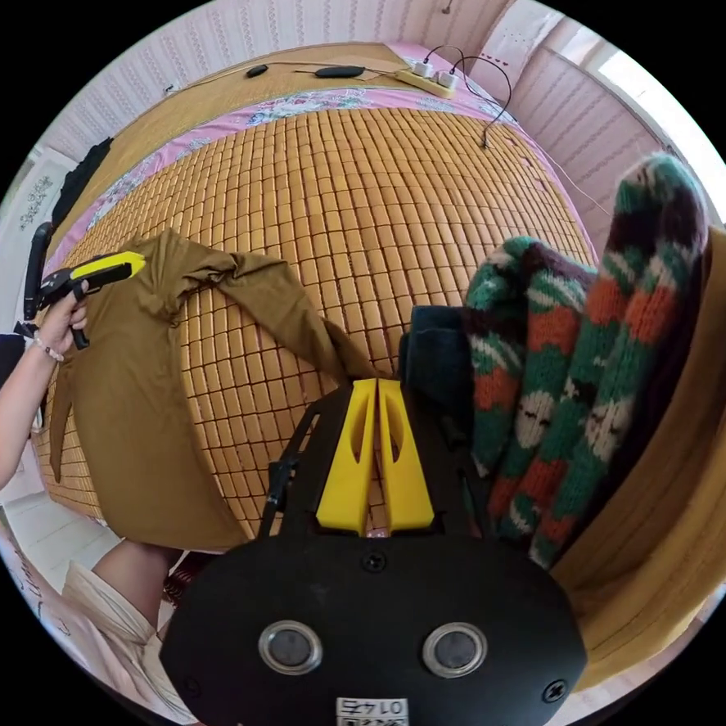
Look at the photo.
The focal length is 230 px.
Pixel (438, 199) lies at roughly 28.4 centimeters from the camera.
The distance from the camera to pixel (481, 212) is 28.6 centimeters.
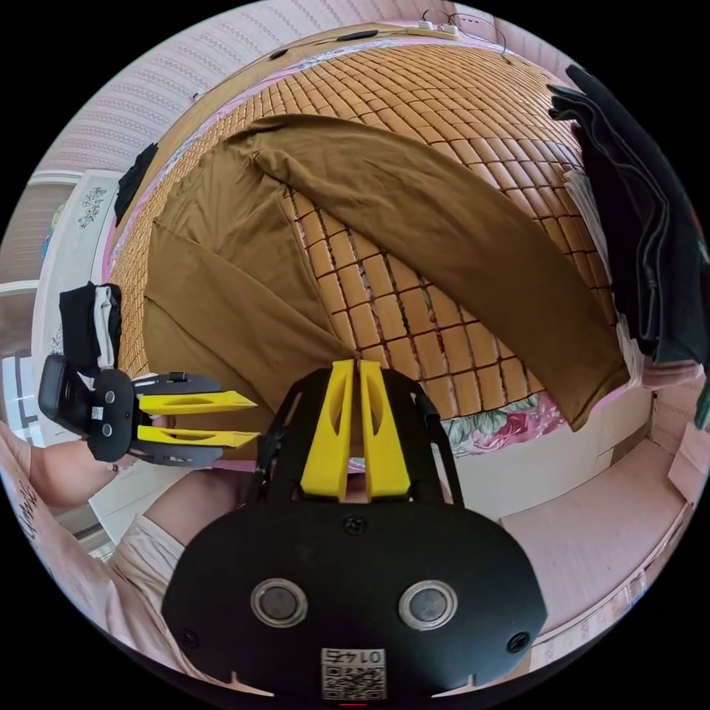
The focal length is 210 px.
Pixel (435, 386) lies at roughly 15.6 centimeters from the camera.
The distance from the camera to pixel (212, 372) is 22.0 centimeters.
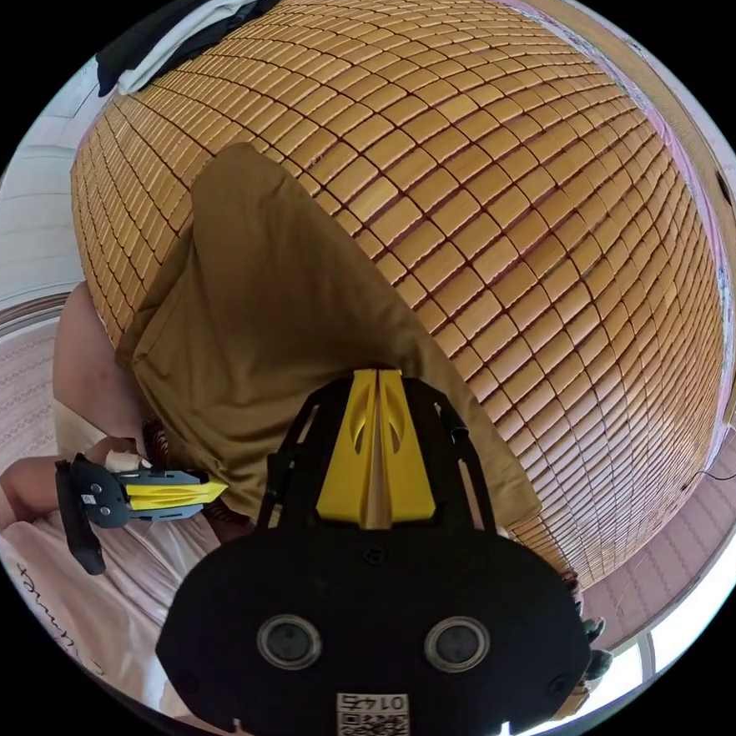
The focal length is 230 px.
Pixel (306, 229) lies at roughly 13.6 centimeters from the camera.
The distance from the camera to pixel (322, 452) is 7.4 centimeters.
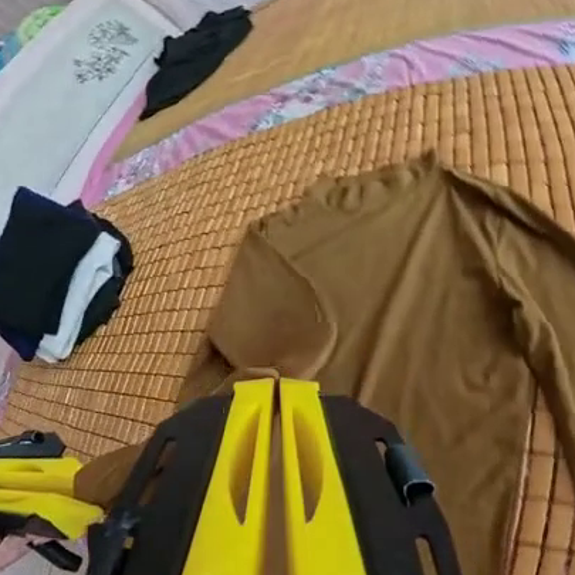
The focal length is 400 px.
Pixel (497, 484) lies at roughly 25.3 centimeters from the camera.
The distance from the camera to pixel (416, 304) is 38.3 centimeters.
